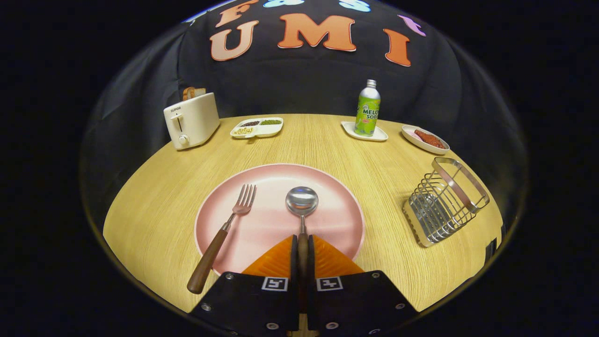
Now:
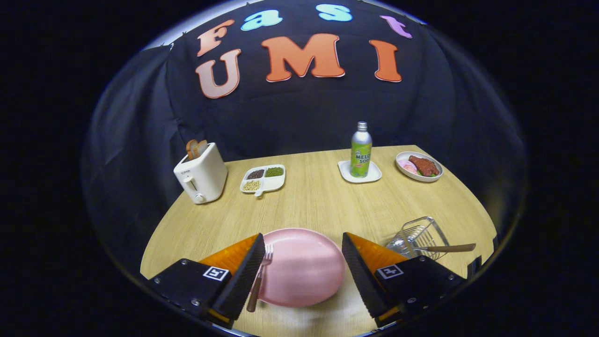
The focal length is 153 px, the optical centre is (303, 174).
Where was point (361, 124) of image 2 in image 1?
[371, 81]
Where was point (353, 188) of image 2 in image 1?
[358, 143]
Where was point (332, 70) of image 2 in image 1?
[343, 45]
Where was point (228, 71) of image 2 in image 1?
[242, 38]
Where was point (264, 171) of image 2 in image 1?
[259, 122]
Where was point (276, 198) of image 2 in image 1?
[269, 143]
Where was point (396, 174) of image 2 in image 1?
[402, 142]
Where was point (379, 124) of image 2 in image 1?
[384, 100]
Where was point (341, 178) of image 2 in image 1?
[344, 133]
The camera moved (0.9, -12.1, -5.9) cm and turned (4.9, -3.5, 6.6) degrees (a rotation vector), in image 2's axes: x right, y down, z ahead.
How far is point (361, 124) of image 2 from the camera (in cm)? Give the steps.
Same point in image 1: (371, 81)
Lens distortion: too large to triangulate
Depth ~ 37.4 cm
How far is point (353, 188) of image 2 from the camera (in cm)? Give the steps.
Same point in image 1: (358, 143)
Lens distortion: too large to triangulate
Depth ~ 42.4 cm
